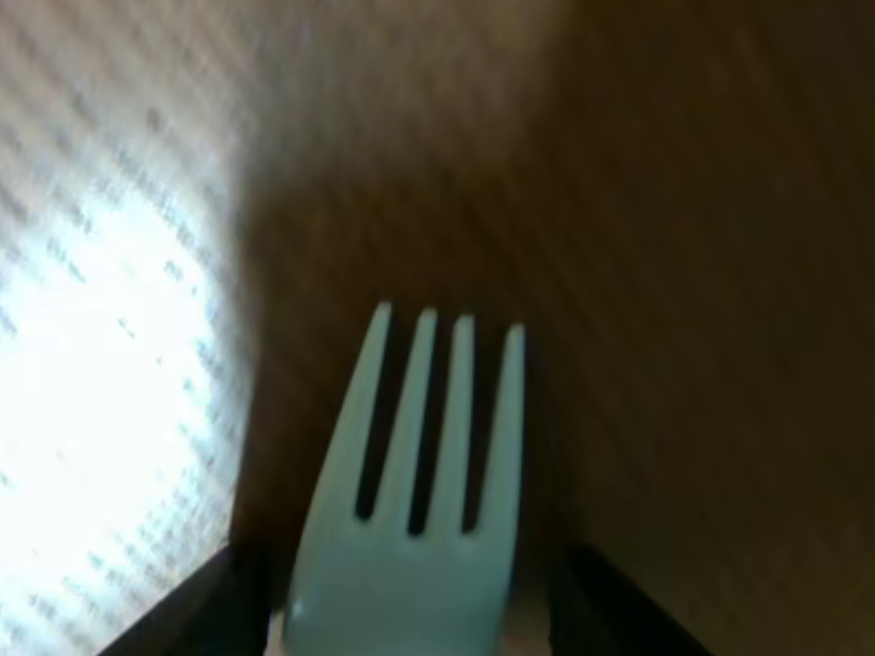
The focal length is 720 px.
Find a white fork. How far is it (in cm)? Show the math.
Pixel: (398, 595)
Edge pixels: (311, 504), (513, 543)
Span in the image = √((513 - 311)² + (543 - 504)²) = 206 px
Real span ≈ 2.4 cm
Depth = focal length · real span / span in the image = 720 · 2.4 / 206 = 8.4 cm
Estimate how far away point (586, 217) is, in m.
0.080
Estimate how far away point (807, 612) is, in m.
0.102
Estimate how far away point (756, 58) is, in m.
0.074
